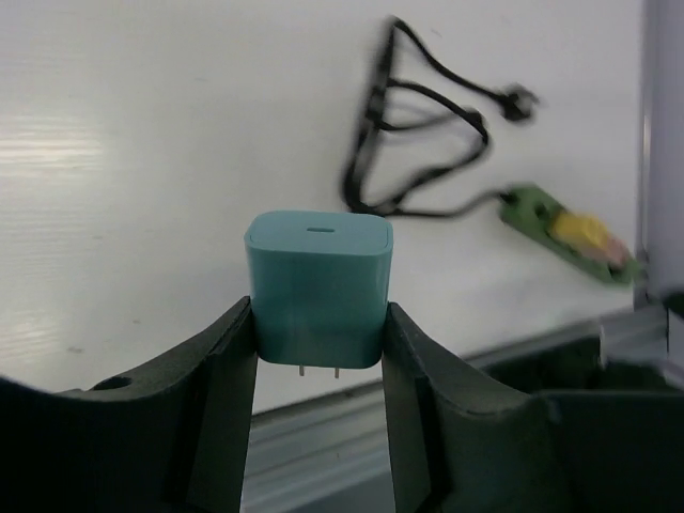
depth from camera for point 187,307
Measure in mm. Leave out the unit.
335

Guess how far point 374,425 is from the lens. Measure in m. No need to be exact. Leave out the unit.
0.43

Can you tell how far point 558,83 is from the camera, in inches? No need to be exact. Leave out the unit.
20

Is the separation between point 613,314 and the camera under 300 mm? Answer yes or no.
No.

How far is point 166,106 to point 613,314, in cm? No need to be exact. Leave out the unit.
64

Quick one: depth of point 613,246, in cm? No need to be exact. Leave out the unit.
46

